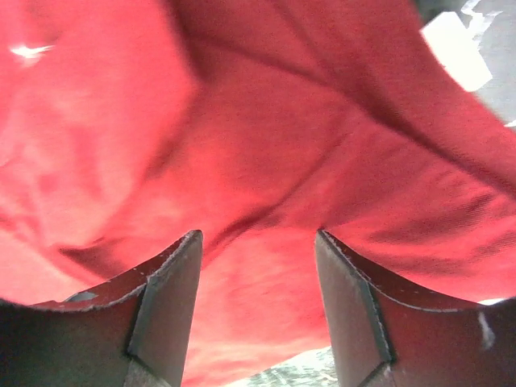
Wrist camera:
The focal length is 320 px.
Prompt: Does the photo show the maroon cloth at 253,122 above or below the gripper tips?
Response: above

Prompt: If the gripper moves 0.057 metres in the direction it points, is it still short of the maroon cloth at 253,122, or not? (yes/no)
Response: no

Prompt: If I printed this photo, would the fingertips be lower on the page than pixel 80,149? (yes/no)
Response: yes

